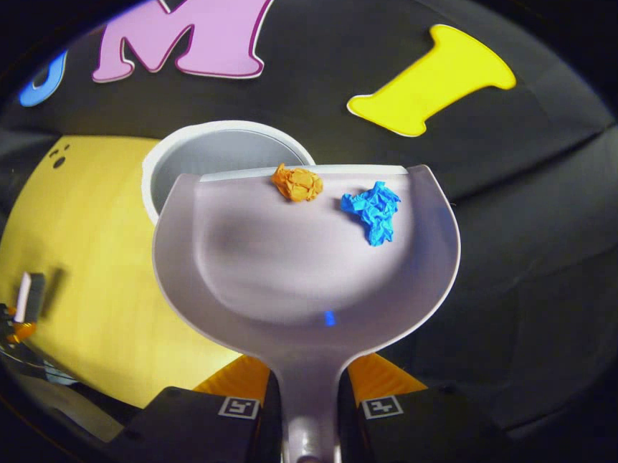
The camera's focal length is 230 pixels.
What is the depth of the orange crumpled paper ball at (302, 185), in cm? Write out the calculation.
True size ≈ 4.4 cm
Endpoints: (270, 179), (322, 190)
Apparent size = √((322 − 270)² + (190 − 179)²) = 53 px
Distance from the camera = focal length × true size ÷ apparent size = 230 × 4.4 ÷ 53 = 19.1 cm
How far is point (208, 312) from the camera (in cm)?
14.0
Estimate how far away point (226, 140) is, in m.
0.319
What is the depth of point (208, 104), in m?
0.345
